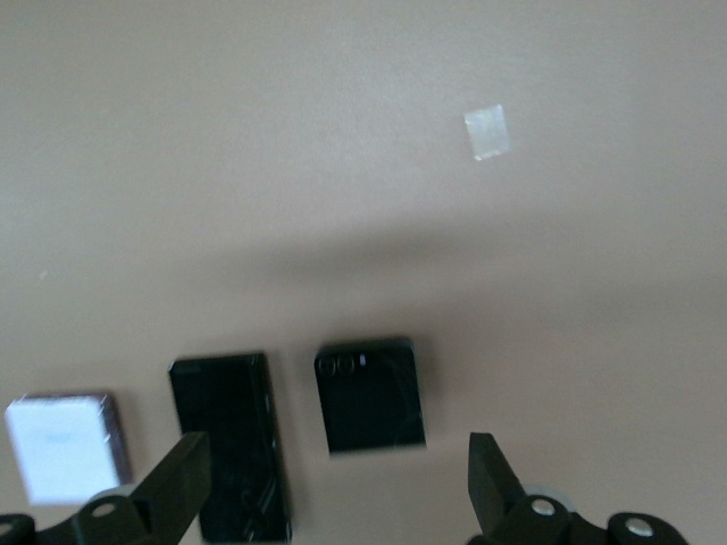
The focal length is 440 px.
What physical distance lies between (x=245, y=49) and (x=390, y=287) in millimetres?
183

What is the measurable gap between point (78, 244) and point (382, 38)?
254mm

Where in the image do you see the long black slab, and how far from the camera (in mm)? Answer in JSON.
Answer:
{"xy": [227, 436], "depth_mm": 329}

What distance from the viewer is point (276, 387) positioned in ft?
1.091

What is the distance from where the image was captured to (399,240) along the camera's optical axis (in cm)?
30.4

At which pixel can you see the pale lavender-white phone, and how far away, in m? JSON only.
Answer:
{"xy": [63, 446], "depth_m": 0.332}

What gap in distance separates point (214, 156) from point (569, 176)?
238 mm

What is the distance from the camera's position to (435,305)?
1.026 ft

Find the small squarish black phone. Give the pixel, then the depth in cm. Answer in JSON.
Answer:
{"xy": [370, 399], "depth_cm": 31.2}

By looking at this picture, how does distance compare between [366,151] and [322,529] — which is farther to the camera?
[322,529]

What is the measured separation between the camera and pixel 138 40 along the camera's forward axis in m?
0.282

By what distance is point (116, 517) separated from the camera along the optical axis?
0.333 feet

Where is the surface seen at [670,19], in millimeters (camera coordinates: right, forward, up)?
(185, 267, 157)

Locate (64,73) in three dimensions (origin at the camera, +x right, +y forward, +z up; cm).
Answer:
(-20.0, 28.9, 13.5)

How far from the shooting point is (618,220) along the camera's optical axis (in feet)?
0.964

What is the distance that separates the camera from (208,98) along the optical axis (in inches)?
11.36

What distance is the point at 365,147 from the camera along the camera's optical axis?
0.291 metres

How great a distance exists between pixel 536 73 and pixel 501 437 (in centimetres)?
25.7

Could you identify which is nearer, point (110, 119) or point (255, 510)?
point (110, 119)

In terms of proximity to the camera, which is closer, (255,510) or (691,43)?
(691,43)
